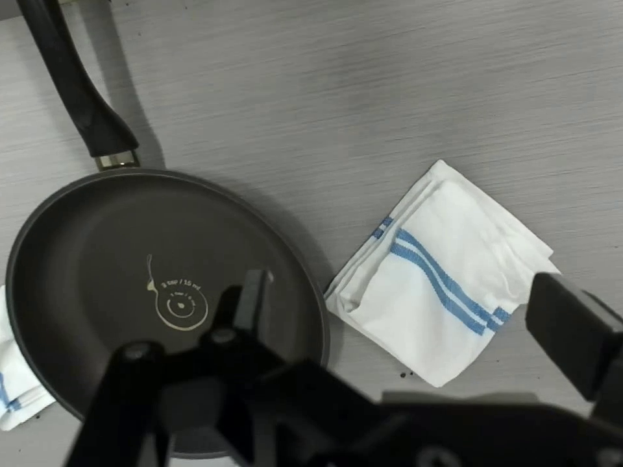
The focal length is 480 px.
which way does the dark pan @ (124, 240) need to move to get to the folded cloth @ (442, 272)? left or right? right
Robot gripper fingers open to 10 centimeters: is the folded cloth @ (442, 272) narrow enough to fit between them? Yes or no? no
